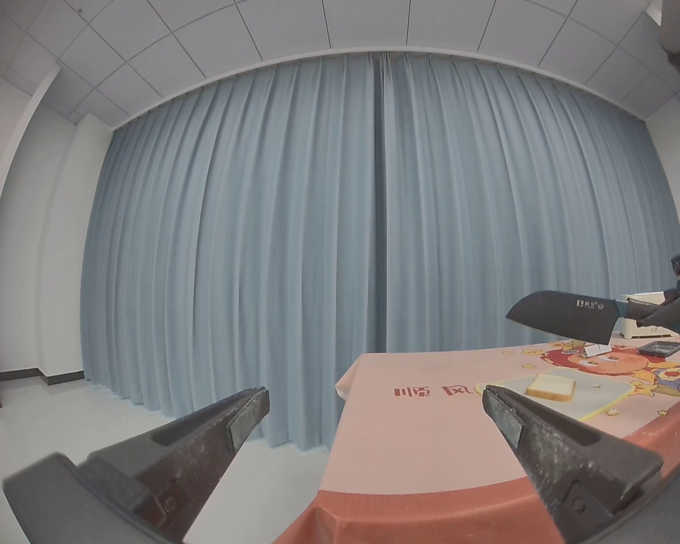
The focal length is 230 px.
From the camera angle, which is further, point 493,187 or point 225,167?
point 225,167

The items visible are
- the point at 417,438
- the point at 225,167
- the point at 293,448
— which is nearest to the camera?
the point at 417,438

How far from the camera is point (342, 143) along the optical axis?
1.33 meters

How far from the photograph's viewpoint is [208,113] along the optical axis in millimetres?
1595

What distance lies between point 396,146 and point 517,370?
1312 millimetres

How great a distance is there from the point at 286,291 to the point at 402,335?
691mm

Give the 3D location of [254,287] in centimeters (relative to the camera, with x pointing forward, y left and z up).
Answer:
(134.2, 50.9, -8.7)

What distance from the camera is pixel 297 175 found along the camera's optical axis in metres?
1.36

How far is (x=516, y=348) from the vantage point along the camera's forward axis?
0.59 metres

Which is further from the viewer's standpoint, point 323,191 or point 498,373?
point 323,191

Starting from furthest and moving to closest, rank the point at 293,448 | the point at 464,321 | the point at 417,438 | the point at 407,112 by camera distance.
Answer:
the point at 407,112, the point at 293,448, the point at 464,321, the point at 417,438

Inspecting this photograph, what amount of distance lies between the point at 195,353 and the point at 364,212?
4.553 feet

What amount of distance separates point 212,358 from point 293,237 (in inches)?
35.68

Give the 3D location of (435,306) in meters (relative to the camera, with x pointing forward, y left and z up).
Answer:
(1.152, -0.507, -0.184)

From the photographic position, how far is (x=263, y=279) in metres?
1.31

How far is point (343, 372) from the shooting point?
1178mm

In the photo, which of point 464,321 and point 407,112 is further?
point 407,112

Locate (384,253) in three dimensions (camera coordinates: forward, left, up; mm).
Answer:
(1209, -236, 97)

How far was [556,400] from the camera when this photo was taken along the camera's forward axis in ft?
0.77

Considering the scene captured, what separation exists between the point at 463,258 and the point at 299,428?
1335 millimetres

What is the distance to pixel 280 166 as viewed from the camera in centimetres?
136.1

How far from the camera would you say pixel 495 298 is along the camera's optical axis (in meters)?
1.08

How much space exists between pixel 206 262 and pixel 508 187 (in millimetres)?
1951
